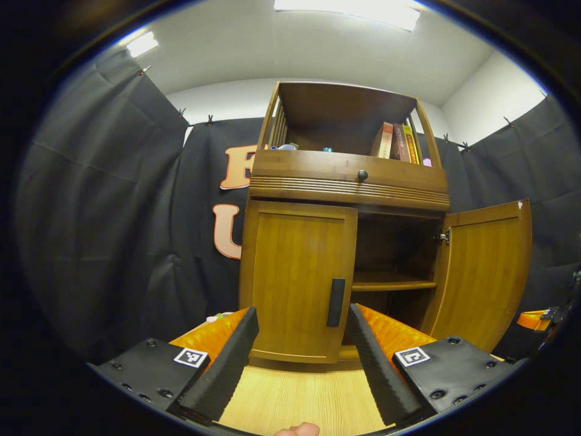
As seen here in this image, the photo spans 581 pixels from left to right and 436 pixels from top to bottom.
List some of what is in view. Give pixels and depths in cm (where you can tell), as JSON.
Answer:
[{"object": "shoe cabinet", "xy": [348, 181], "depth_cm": 47.7}, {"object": "wooden table", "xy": [302, 403]}]

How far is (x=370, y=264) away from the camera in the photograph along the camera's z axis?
0.78 m

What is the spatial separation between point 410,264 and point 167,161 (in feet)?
4.50

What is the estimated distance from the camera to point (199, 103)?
171.4 cm

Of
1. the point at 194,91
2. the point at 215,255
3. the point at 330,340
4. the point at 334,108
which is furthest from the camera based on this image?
the point at 194,91

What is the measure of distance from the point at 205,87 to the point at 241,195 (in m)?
2.10

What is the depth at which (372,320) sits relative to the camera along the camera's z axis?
0.384 feet

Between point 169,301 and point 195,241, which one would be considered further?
point 195,241

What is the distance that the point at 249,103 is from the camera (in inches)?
66.51

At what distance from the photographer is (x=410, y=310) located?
0.54 metres

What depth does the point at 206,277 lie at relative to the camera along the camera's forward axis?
1004 millimetres

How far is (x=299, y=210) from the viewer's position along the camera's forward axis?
483 mm

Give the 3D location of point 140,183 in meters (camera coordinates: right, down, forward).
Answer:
(-0.734, -0.193, 0.724)

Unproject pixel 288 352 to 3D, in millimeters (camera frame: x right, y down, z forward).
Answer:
(-11, 441, 436)

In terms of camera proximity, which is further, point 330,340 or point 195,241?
point 195,241

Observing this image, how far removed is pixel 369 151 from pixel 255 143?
2.191 feet

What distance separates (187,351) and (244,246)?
415 millimetres

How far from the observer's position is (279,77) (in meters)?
1.72
